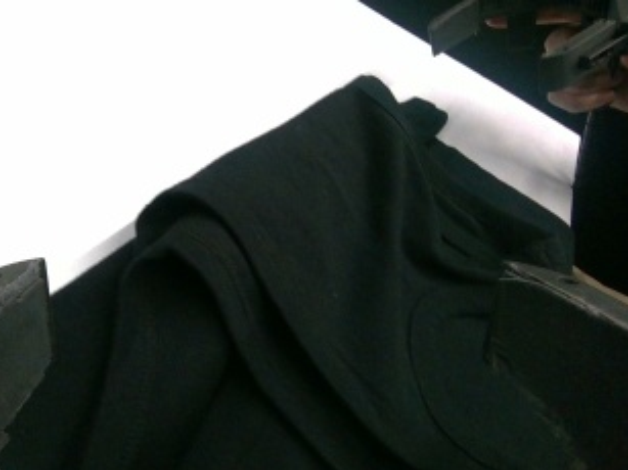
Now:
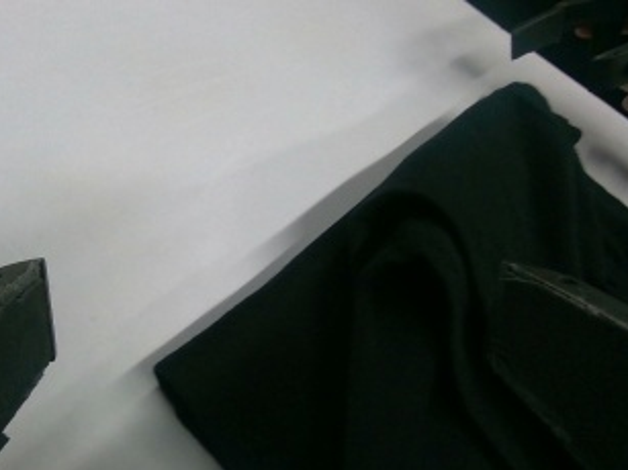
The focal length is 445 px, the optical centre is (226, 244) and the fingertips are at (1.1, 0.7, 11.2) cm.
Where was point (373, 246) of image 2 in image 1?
[146, 245]
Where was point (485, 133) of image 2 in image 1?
[315, 127]
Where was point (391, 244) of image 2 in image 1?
[156, 242]
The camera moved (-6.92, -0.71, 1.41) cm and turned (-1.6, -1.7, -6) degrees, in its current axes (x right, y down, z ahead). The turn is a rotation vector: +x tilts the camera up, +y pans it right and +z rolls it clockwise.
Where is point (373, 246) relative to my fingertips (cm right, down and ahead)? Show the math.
Match in image 1: (146, 245)
Lens distortion: small
With the camera's turn undone = (146, 245) rotated by (1.6, 1.7, 6) degrees = (160, 225)
Shift in x = 160 - 373 = -213 px
Pixels from centre = 160 - 226 = -66 px
Depth = (focal length * move right - pixels from centre * move ahead) / shift = (445 * (-6.92) - (-66) * 1.41) / (-213) = (-3079.4 - (-93.06)) / (-213) = -2986.34 / (-213) = 14.0 cm
Right of the camera = (x - centre x) * depth / focal length = (373 - 226) * 14.0 / 445 = 4.6 cm
Down from the camera = (y - centre y) * depth / focal length = (246 - 244) * 14.0 / 445 = 0.1 cm
From the fingertips = (right, down, depth) - fingertips = (4.6, 0.1, 14.0) - (1.1, 0.7, 11.2) = (3.5, -0.6, 2.8) cm
Between the fingers? no
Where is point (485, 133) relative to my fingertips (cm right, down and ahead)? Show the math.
Match in image 1: (315, 127)
Lens distortion: small
With the camera's turn undone = (315, 127) rotated by (1.6, 1.7, 6) degrees = (342, 124)
Shift in x = 342 - 485 = -143 px
Pixels from centre = 342 - 226 = 116 px
Depth = (focal length * move right - pixels from centre * move ahead) / shift = (445 * (-6.92) - 116 * 1.41) / (-143) = (-3079.4 - 163.56) / (-143) = -3242.96 / (-143) = 22.7 cm
Right of the camera ~ 13.4 cm
Down from the camera ~ -5.7 cm
From the fingertips = (right, down, depth) - fingertips = (13.4, -5.7, 22.7) - (1.1, 0.7, 11.2) = (12.3, -6.4, 11.5) cm
Between the fingers? no
